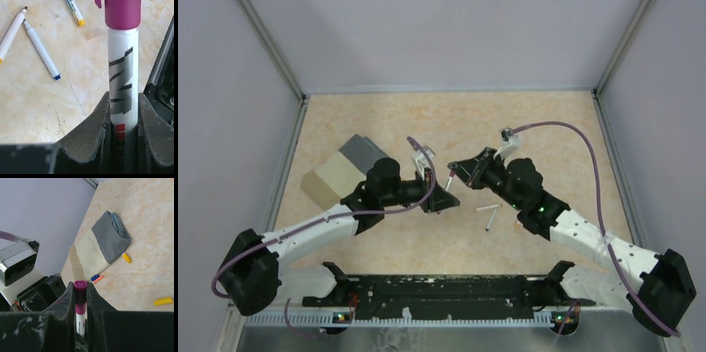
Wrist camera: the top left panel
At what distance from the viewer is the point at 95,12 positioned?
41.1 centimetres

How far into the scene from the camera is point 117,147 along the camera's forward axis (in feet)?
0.343

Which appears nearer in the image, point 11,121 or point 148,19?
point 11,121

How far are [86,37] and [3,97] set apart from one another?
5.81 inches

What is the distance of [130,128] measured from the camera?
0.101 meters

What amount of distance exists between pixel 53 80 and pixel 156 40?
229mm

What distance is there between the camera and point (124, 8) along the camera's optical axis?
0.263 ft

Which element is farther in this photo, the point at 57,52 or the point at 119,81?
the point at 57,52

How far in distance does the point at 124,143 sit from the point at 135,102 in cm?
1.8

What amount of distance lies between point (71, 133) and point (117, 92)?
0.067 feet

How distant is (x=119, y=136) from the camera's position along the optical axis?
0.102 metres

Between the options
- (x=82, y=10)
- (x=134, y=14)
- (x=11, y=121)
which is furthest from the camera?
(x=82, y=10)

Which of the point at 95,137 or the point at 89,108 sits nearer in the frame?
the point at 95,137

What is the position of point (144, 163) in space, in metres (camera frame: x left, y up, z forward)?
(-0.017, -0.022, 0.079)

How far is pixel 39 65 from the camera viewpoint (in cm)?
33.9

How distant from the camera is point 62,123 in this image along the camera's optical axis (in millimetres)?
338

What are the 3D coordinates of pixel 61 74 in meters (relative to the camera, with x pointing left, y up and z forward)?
(0.032, 0.016, 0.353)

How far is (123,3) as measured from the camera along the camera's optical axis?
0.079m

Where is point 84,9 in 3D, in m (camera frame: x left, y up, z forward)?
(0.004, 0.117, 0.401)

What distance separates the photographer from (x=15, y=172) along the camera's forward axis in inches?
1.38

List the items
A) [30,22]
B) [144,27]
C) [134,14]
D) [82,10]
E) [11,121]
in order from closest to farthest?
1. [134,14]
2. [11,121]
3. [30,22]
4. [82,10]
5. [144,27]

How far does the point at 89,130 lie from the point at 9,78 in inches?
9.39
